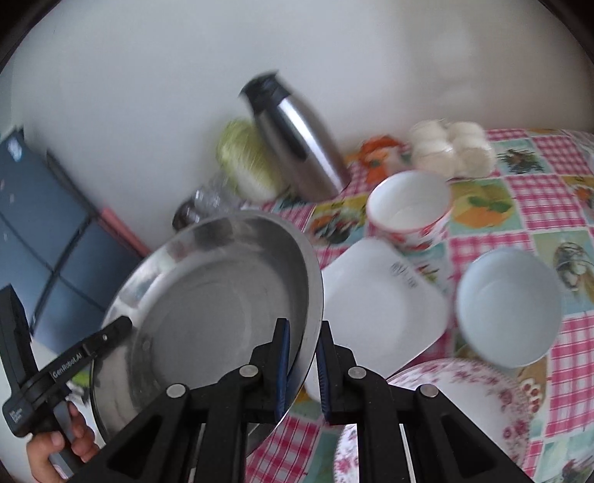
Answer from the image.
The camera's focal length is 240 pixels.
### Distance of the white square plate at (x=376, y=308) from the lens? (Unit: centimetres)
25.3cm

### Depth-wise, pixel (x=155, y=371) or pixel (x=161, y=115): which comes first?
pixel (x=155, y=371)

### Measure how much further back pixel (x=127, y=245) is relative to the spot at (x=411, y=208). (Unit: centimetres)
91.6cm

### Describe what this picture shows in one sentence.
A black gripper is at the rim of a tilted metal basin above a table with a colourful patterned cloth, where bowls, plates, a steel flask and a cabbage are set out.

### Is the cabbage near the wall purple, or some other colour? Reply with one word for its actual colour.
Green

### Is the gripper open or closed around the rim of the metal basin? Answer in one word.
Closed

